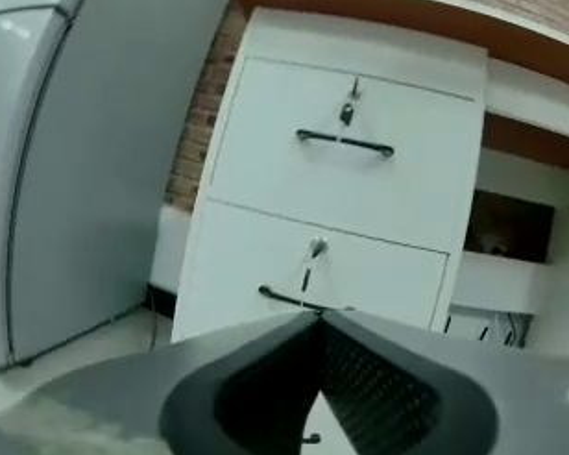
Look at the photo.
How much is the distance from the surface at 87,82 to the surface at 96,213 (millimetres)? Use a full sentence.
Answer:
The distance separating the surface at 87,82 and the surface at 96,213 is roughly 288 mm.
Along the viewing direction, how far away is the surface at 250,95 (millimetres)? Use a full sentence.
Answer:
The z-distance from the camera to the surface at 250,95 is 313 mm.
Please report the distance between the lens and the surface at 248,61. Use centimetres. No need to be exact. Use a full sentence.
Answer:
Seen from the camera, the surface at 248,61 lies at a depth of 31 cm.
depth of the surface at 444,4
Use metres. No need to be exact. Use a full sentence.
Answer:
Relative to the camera, the surface at 444,4 sits at a depth of 0.21 m.
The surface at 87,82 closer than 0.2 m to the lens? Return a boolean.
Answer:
false
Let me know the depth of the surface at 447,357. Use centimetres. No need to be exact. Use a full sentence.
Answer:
From the lens, the surface at 447,357 is about 7 cm away.
